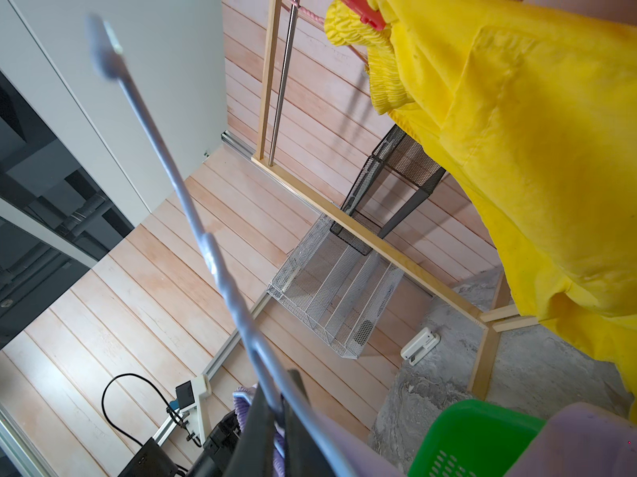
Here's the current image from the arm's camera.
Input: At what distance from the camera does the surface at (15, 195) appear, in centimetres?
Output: 164.2 cm.
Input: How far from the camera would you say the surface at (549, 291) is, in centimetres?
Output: 35.0 cm.
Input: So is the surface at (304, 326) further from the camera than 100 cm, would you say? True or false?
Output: False.
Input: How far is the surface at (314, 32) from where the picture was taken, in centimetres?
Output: 59.8 cm.
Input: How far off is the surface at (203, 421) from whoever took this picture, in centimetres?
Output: 37.3 cm.
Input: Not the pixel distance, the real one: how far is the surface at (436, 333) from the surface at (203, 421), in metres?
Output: 0.622 m.
